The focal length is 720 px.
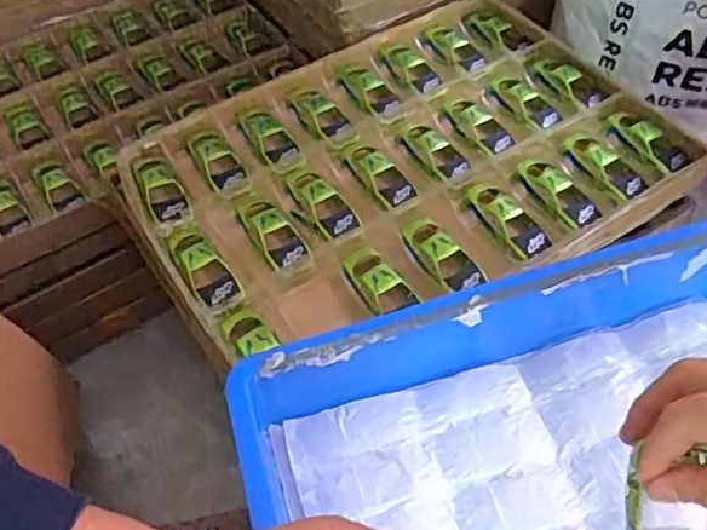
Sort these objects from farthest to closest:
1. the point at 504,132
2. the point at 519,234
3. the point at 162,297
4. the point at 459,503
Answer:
the point at 162,297
the point at 504,132
the point at 519,234
the point at 459,503

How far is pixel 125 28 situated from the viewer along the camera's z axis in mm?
1251

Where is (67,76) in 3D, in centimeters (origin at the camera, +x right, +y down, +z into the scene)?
(-46.7, -30.8, 118.4)

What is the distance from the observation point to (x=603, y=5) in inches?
42.17

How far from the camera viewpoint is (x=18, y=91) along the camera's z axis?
116.7 cm

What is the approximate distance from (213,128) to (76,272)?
302 mm

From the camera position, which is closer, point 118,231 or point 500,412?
point 500,412

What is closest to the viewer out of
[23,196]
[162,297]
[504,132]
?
[504,132]

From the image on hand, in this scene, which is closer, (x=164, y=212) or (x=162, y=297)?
(x=164, y=212)

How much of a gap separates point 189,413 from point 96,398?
0.139 meters

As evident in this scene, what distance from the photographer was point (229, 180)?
920 mm

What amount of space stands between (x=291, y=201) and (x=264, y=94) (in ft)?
0.592

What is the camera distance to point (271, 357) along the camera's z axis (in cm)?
46.3

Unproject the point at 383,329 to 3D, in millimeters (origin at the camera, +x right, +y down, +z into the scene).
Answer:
(20, 43, 477)

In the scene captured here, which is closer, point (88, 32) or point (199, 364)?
point (199, 364)

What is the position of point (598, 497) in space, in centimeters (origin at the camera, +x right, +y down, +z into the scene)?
(15.9, 15.2, 46.8)

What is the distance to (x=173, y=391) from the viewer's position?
1.114 m

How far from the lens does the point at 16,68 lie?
1.261 meters

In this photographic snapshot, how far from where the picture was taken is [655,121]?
0.941 metres

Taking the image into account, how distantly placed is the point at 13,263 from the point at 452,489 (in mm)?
763

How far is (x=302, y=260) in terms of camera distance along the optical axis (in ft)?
2.728

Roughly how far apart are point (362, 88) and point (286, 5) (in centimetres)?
32.9

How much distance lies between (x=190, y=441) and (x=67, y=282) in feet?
0.964
